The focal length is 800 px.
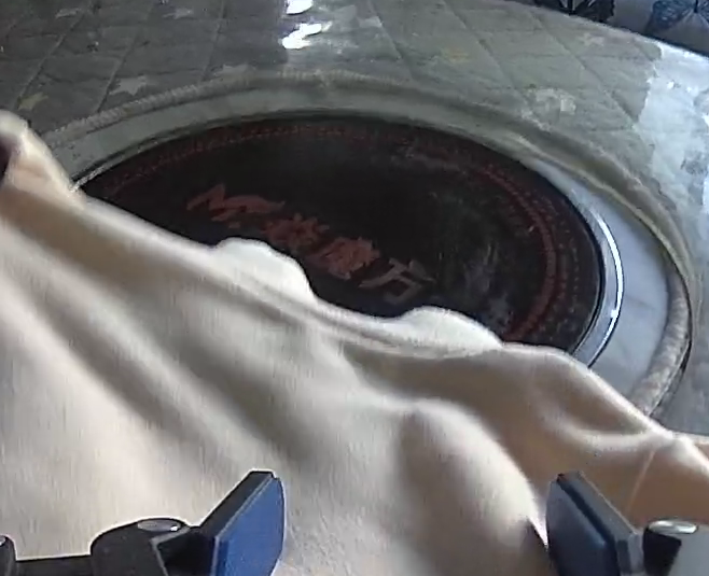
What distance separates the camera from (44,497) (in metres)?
0.15

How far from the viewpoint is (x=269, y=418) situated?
0.18 meters

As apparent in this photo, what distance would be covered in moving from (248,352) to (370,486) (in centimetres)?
4.8

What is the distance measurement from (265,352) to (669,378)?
128 millimetres

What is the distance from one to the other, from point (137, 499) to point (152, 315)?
5.9cm

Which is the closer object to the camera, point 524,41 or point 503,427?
point 503,427

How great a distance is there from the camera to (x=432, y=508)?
0.16 meters

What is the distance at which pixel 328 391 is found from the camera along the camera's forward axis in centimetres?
18.6

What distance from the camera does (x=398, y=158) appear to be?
361mm

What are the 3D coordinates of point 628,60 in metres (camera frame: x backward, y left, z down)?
(-0.471, -0.171, -0.144)

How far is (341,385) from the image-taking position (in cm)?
18.9

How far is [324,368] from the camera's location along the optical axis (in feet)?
0.63

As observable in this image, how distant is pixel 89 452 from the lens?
16.0 cm

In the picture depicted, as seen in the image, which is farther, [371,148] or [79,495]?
[371,148]

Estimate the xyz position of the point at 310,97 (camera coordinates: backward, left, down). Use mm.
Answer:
(-415, 24, -100)

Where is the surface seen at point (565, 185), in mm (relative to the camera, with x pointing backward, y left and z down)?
(-342, -92, -45)

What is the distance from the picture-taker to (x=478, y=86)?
16.73 inches

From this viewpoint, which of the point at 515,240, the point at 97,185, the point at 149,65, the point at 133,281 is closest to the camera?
the point at 133,281

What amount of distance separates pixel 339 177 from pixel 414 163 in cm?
3.6

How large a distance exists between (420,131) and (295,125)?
2.43 inches

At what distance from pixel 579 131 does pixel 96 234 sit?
25.6cm

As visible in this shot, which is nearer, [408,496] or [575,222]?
[408,496]

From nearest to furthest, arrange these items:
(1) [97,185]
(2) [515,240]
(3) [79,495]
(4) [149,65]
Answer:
1. (3) [79,495]
2. (2) [515,240]
3. (1) [97,185]
4. (4) [149,65]
